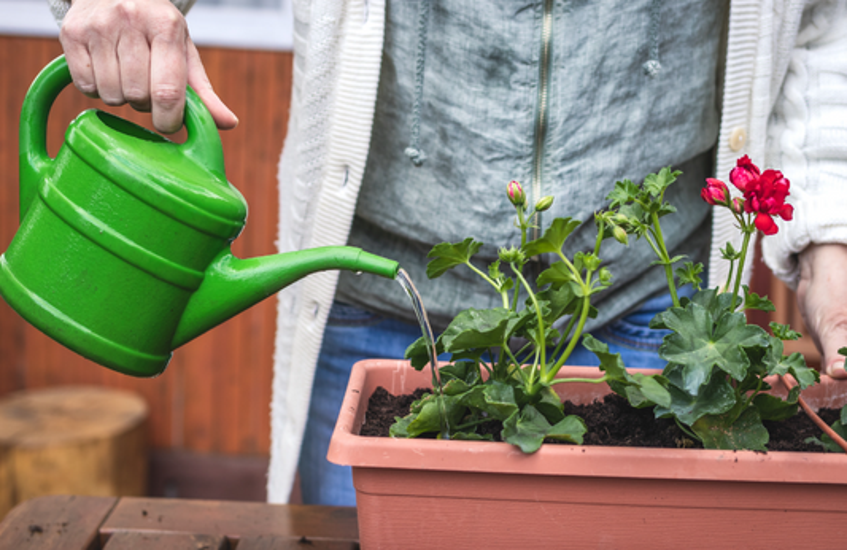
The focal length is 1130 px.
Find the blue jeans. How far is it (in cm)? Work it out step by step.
Position in the image: (391, 344)
Endpoints: (309, 410), (668, 305)
Size in pixels = sqrt((668 - 309)^2 + (410 - 305)^2) = 374 px
True size: about 36.4 cm
Distance = focal length * true size / size in pixels = 1130 * 36.4 / 374 = 110.0 cm
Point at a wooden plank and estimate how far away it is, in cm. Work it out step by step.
Position in the image: (234, 520)
Endpoints: (110, 517), (358, 526)
Size in pixels = sqrt((358 - 110)^2 + (526 - 517)^2) = 248 px
True size: about 21.0 cm
Distance = focal length * true size / size in pixels = 1130 * 21.0 / 248 = 95.7 cm
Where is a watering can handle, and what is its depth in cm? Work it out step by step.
Position in the image: (38, 131)
Endpoints: (21, 131), (220, 135)
Size in pixels = sqrt((220 - 21)^2 + (135 - 131)^2) = 199 px
True size: about 13.7 cm
Distance = focal length * true size / size in pixels = 1130 * 13.7 / 199 = 77.8 cm
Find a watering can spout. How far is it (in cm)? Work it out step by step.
Position in the image: (264, 282)
Endpoints: (183, 312), (394, 261)
Size in pixels = sqrt((394 - 183)^2 + (312 - 261)^2) = 217 px
True size: about 14.6 cm
Distance = focal length * true size / size in pixels = 1130 * 14.6 / 217 = 76.0 cm
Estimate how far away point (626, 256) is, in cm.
104.1
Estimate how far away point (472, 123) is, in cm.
99.7
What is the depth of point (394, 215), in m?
1.033
